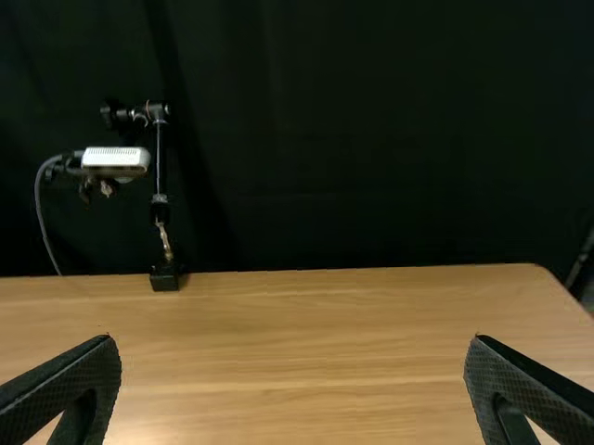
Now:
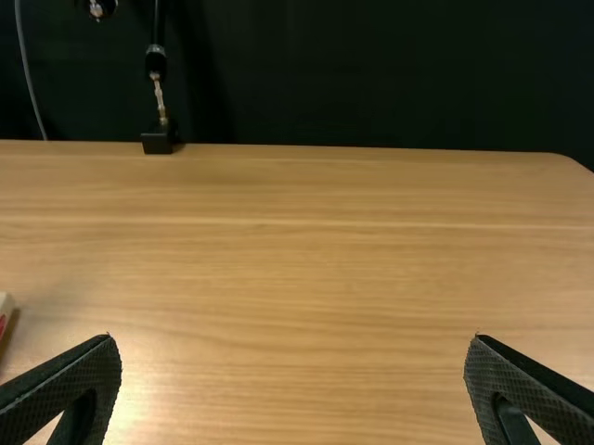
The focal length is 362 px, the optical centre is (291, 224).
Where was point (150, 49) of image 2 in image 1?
[154, 199]
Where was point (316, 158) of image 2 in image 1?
[313, 290]
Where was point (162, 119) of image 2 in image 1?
[168, 255]
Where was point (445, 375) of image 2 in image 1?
out of view
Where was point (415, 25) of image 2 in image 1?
[397, 154]
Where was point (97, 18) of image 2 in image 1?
[108, 195]
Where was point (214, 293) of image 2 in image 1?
out of view
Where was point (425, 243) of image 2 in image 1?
[415, 406]
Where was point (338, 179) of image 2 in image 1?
[334, 319]
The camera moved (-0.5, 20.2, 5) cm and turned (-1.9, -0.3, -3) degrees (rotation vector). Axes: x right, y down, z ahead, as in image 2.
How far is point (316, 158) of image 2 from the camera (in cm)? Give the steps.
In image 1: (313, 290)
Lens distortion: small
With the camera's turn undone = (313, 290) rotated by (1.9, 0.3, 3) degrees = (312, 279)
Parallax in y = 279 − 158 = 121 px
Pixels from centre = 279 − 224 = 55 px
Depth = (focal length × move down − pixels from centre × move ahead) ÷ parallax = (362 × 20.2 − 55 × 5) ÷ 121 = (7312.4 − 275) ÷ 121 = 7037.4 ÷ 121 = 58.2 cm
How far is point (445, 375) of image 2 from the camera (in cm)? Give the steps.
In image 1: out of view, so can't triangulate
Depth by eye ≈ 27.2 cm
